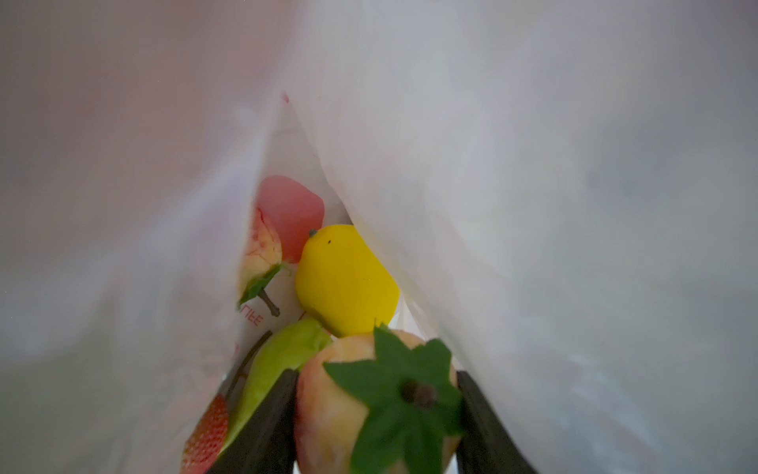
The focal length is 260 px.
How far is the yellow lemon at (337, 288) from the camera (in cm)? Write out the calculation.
Actual span ≈ 5.5 cm
Edge pixels: (307, 311), (377, 259)
Apparent span = √((377 - 307)² + (311 - 259)²) = 87 px
Distance = focal length · actual span / apparent span = 260 · 5.5 / 87 = 16.4 cm
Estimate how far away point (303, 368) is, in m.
0.081
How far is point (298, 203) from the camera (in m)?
0.195
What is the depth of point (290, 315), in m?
0.189
